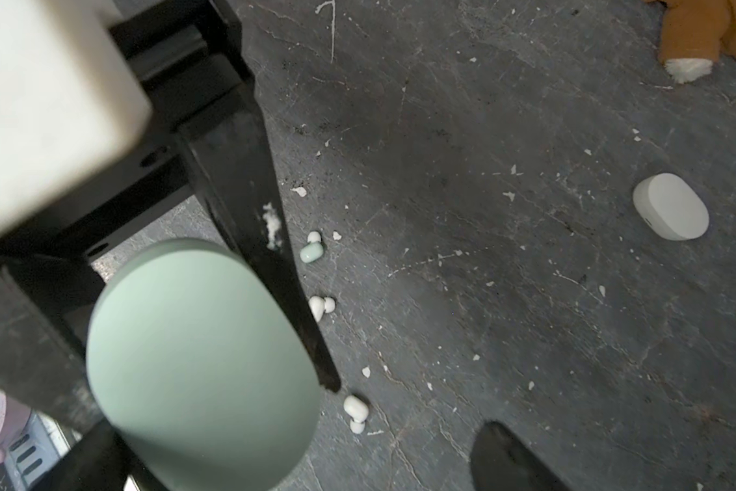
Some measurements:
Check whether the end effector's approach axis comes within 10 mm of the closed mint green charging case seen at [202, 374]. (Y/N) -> N
